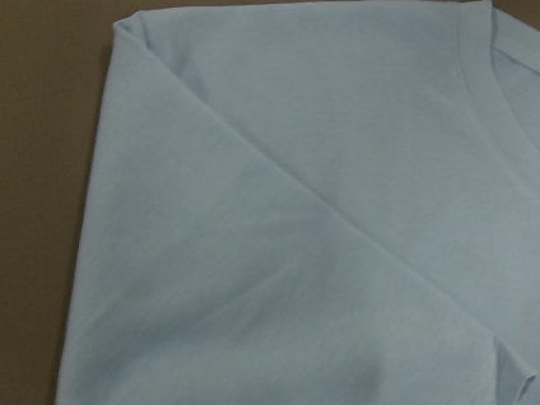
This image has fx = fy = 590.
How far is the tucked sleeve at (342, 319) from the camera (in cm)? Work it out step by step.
Physical size ≈ 16.9 cm
Endpoints: (77, 269), (512, 352)
Size in the image = sqrt((512 - 77)^2 + (352 - 269)^2) = 443 px
Depth = focal length * physical size / size in the image = 590 * 16.9 / 443 = 22.5 cm
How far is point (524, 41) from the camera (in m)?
0.288
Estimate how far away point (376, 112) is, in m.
0.261
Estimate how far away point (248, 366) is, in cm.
21.6
